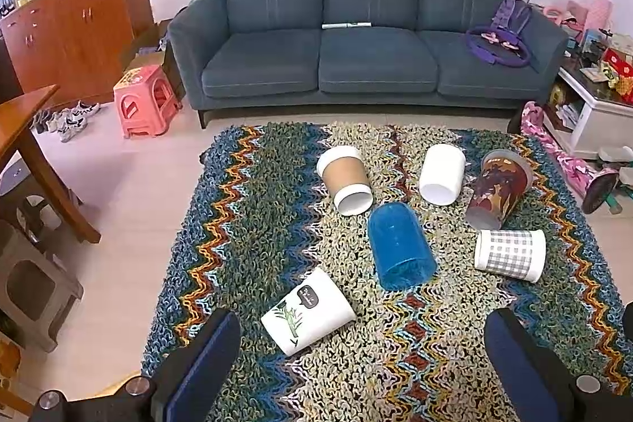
Moving at the same steady speed straight from the camera, which could the gripper reach first, the printed cup near x=315, y=309 or the plain cup near x=444, y=161?
A) the plain cup
B) the printed cup
B
If the image were flipped top to bottom before planning, on which side, left or right, would the plain cup near x=444, y=161 appear?
A) right
B) left
A
If the plain cup near x=444, y=161 were moved to exactly where the printed cup near x=315, y=309 is, would it look smaller in the photo?
A) no
B) yes
A
Panning which way, left or right, would bring the plain cup near x=444, y=161 through the centre of the view before it exits?
A) right
B) left
A
If this photo were flipped upside down, would the plain cup near x=444, y=161 appear below the printed cup near x=315, y=309?
A) no
B) yes
B
Calling sorted(objects, key=lambda o: o.y) on pixel coordinates with y pointing down, which is first, the plain cup near x=444, y=161 or the printed cup near x=315, y=309?
A) the printed cup
B) the plain cup
B
